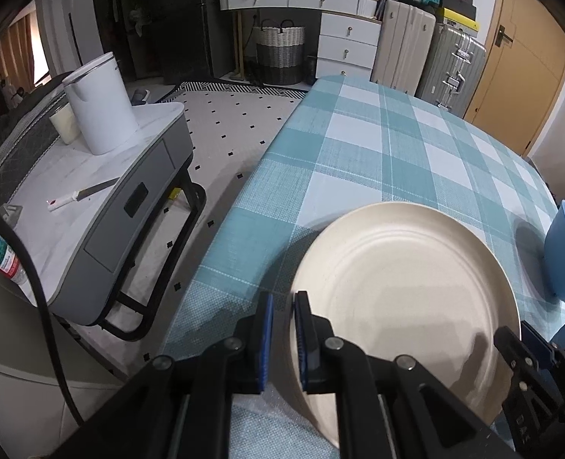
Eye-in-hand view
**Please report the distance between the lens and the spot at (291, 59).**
~124 cm

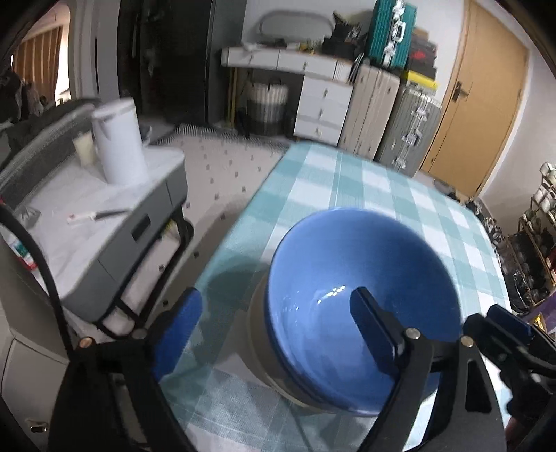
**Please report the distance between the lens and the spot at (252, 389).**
~17 cm

